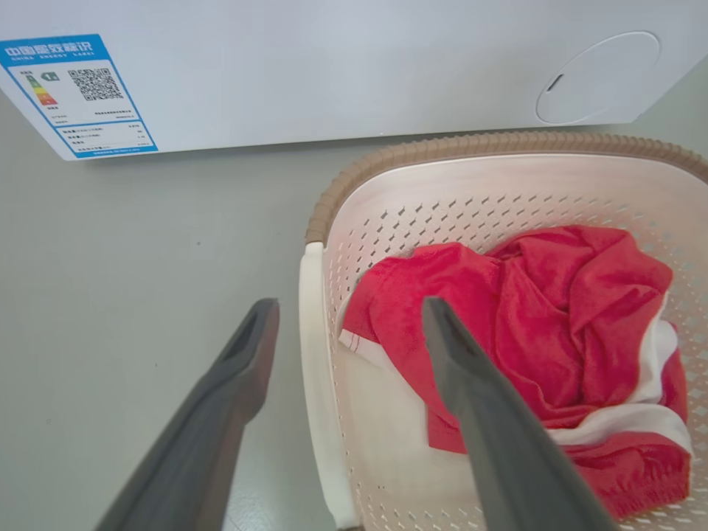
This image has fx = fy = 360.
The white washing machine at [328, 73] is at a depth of 309 mm.
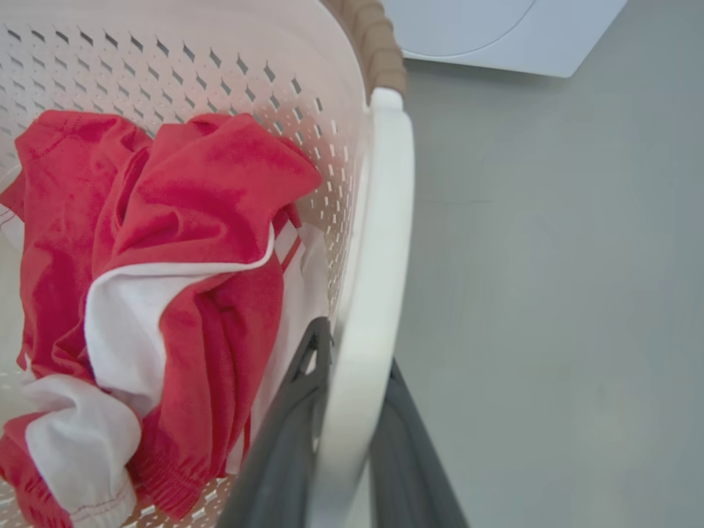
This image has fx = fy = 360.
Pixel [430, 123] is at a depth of 279 mm.
